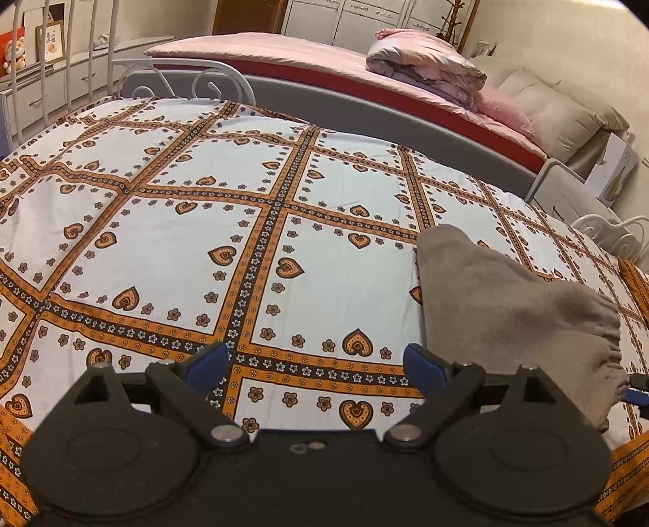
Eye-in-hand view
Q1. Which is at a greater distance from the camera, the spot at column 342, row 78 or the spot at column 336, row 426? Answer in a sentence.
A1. Ranking the spot at column 342, row 78 and the spot at column 336, row 426 by depth, the farther comes out as the spot at column 342, row 78.

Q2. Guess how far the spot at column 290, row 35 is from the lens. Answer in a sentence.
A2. The z-distance from the camera to the spot at column 290, row 35 is 2703 mm.

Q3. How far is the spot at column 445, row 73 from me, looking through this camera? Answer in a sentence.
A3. The spot at column 445, row 73 appears at a camera distance of 995 mm.

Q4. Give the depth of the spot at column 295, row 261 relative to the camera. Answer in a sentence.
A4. The spot at column 295, row 261 sits 284 mm from the camera.

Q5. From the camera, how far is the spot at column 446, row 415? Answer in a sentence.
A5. The range from the camera to the spot at column 446, row 415 is 65 mm.

